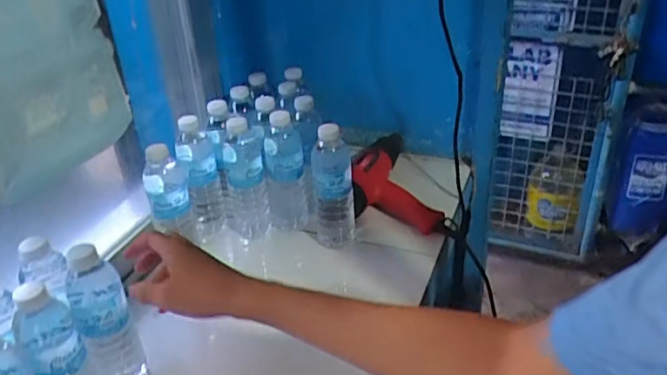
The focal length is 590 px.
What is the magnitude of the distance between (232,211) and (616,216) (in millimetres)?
1624

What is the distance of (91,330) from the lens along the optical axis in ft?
2.20

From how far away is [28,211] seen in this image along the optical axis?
0.75m

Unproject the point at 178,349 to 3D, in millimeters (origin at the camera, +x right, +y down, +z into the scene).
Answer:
(-198, 206, 746)

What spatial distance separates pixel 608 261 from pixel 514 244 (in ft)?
1.36

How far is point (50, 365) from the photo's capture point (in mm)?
608

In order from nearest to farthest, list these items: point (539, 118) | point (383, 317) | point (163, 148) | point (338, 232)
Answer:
point (383, 317) < point (163, 148) < point (338, 232) < point (539, 118)

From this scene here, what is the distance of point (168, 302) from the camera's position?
0.52m

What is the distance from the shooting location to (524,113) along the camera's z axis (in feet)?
6.56

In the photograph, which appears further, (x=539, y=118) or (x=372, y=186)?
(x=539, y=118)

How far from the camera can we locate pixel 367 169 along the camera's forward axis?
3.459ft

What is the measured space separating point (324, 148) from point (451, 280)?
478 mm

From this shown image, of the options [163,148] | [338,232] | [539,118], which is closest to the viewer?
[163,148]

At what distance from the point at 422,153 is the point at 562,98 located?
3.295 feet

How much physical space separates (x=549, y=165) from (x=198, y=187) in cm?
161.1

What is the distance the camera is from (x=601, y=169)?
1.98 m

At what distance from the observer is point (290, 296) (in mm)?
505

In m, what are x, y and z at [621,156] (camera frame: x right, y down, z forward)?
(1.011, -0.109, 2.057)

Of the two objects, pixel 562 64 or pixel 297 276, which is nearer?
pixel 297 276

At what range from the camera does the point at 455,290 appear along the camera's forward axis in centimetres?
123.2

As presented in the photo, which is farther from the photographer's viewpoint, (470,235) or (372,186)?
(470,235)

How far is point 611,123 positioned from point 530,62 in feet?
1.07

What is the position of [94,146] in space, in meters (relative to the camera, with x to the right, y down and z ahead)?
(-0.378, -0.065, 0.926)
